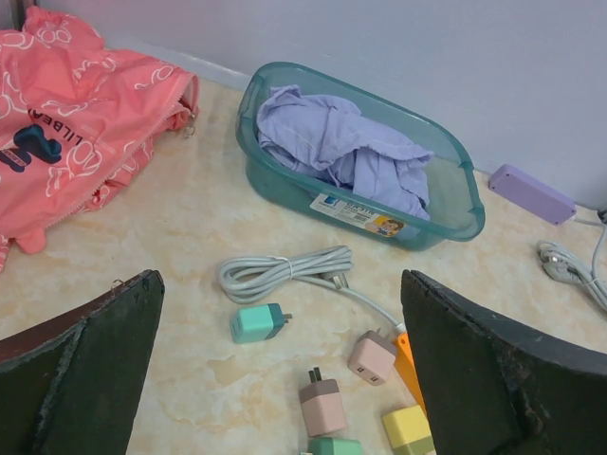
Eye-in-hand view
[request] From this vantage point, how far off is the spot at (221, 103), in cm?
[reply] Roughly 64.0 centimeters.
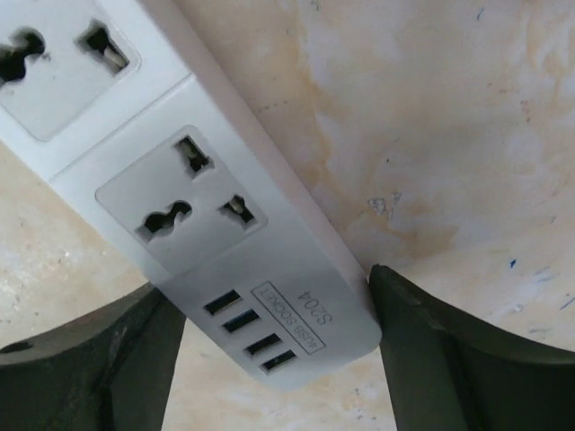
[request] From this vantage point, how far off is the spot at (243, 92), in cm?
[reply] Roughly 11.9 centimeters.
